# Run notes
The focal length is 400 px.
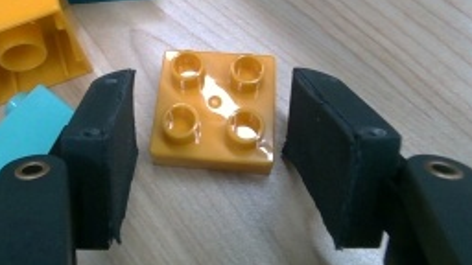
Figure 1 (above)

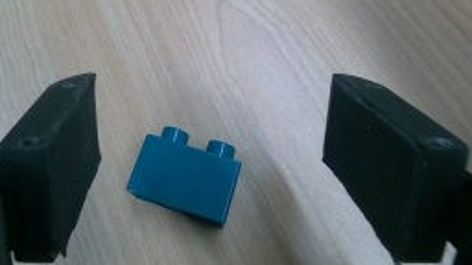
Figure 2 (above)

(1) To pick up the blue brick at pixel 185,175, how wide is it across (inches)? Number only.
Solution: 0.8
